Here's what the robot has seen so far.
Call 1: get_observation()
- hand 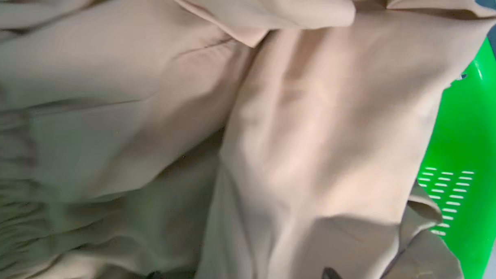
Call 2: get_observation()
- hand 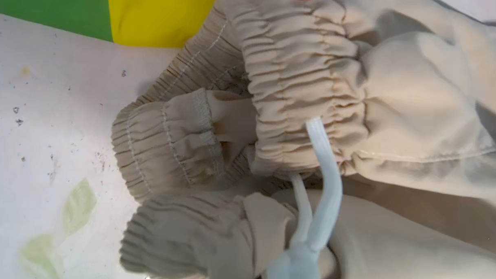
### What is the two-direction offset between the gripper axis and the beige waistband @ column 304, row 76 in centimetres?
2.6 centimeters to the right, 5.3 centimeters up

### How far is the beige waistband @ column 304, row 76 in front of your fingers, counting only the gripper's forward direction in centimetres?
Roughly 4.4 centimeters

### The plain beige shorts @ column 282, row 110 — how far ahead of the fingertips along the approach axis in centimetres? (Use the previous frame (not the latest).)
Roughly 6.4 centimeters

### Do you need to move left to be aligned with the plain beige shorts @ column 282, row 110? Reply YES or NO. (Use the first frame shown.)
NO

